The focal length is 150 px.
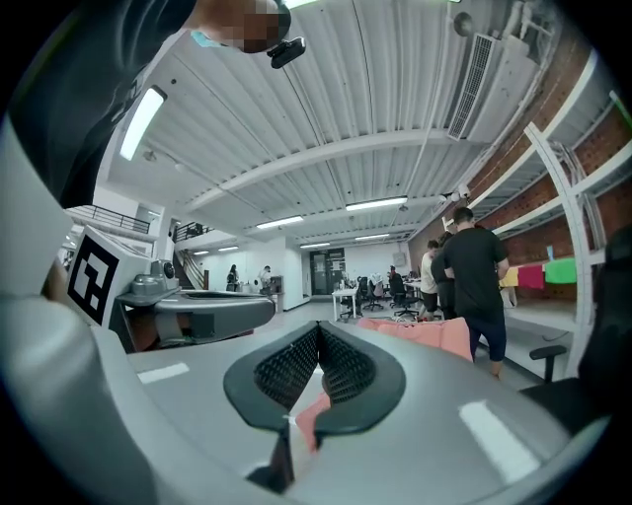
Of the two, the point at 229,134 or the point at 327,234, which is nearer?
the point at 229,134

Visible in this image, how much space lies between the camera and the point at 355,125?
151.0 centimetres

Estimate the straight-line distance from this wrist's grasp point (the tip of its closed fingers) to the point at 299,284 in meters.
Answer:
5.61

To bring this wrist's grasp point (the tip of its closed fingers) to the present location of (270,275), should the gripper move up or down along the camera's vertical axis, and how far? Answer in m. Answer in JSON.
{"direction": "down", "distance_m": 0.856}

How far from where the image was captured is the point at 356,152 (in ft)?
5.65

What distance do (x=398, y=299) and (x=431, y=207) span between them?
2.68m

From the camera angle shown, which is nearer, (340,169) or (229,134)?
(229,134)

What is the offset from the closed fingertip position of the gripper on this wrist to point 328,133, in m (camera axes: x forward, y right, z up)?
(1.542, 0.144, 1.563)

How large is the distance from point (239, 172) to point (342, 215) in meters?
2.56

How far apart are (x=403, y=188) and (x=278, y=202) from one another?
2.81 meters

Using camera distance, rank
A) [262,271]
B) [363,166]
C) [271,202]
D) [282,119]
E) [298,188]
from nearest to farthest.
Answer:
[282,119] < [363,166] < [298,188] < [271,202] < [262,271]

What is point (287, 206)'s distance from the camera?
3.57m

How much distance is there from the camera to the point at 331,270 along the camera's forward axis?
5.33 m

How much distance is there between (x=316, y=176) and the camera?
2503 millimetres

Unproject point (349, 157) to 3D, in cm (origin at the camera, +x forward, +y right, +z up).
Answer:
(206.8, 48.3, 143.4)

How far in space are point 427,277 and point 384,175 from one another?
1941mm

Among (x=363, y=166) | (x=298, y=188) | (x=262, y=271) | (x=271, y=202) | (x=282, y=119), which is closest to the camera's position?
(x=282, y=119)

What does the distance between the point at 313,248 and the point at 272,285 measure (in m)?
2.04

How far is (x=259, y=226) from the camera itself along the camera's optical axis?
3.51 m

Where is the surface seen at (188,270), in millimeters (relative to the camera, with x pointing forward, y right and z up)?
(5026, -5347, -851)

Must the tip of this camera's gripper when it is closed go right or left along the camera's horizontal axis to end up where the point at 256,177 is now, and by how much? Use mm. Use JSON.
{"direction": "left", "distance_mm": 951}

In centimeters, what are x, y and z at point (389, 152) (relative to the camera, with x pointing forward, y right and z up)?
(190.1, 108.5, 148.0)

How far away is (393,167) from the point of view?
7.270 ft

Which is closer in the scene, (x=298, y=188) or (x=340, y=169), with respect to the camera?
(x=340, y=169)

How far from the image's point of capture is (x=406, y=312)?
3372mm

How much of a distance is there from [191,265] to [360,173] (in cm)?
681.4

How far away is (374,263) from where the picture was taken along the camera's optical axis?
16.879ft
